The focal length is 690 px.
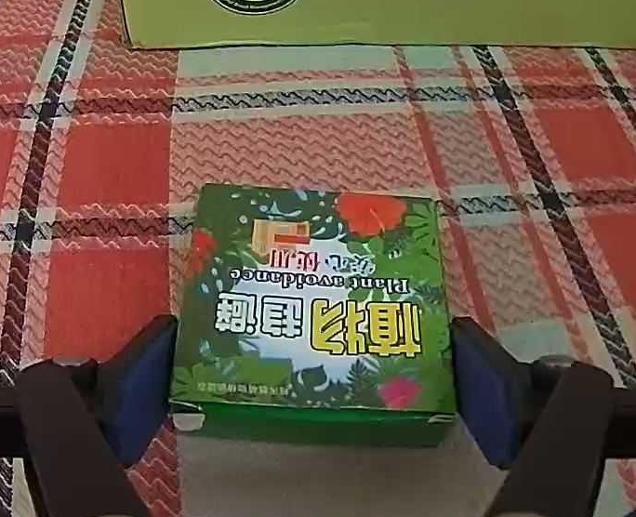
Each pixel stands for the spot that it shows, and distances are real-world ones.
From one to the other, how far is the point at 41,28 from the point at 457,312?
18.4 centimetres

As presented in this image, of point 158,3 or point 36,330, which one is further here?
point 158,3

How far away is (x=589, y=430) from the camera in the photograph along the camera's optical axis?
3.26 inches

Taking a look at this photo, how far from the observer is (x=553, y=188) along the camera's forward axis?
0.680 ft

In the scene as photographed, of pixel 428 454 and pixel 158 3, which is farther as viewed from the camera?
pixel 158 3

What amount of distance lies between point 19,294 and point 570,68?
20.9 centimetres

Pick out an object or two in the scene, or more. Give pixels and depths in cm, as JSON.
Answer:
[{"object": "green packet", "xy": [312, 315], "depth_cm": 14.5}]

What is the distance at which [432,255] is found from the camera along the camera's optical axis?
0.156 m

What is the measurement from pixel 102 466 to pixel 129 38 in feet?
0.622

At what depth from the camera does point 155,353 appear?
130 millimetres

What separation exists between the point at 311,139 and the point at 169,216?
0.052 metres

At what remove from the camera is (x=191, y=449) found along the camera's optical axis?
0.149 metres

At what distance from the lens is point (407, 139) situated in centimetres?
21.6

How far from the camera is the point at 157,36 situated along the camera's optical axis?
229mm

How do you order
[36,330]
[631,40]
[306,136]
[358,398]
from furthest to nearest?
[631,40], [306,136], [36,330], [358,398]

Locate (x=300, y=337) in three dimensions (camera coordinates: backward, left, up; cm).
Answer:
(-14.2, 0.4, -1.6)

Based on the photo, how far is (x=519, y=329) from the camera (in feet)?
0.575

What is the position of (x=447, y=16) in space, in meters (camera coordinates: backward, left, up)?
(-0.237, -0.048, 0.087)
